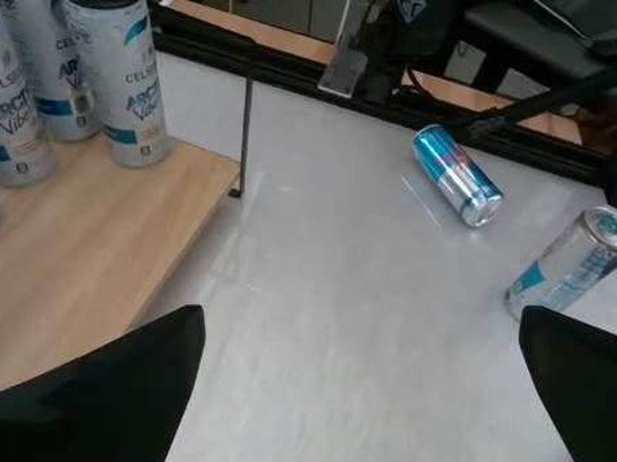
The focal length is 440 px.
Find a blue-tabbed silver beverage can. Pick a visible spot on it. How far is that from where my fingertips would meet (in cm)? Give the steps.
Where the fingertips would meet: at (359, 323), depth ≈ 11.0 cm
Blue-tabbed silver beverage can: at (601, 240), depth ≈ 36.0 cm
Ahead = object depth - fingertip depth = 36.0 - 11.0 = 25.0 cm
Right of the fingertips ≈ 22.5 cm
Down from the fingertips ≈ -2.5 cm
Total distance = sqrt(ahead^2 + right^2 + down^2) = sqrt(25.0^2 + 22.5^2 + (-2.5)^2) = 33.7 cm
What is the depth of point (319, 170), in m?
0.538
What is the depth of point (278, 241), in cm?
45.6
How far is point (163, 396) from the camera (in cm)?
8.5
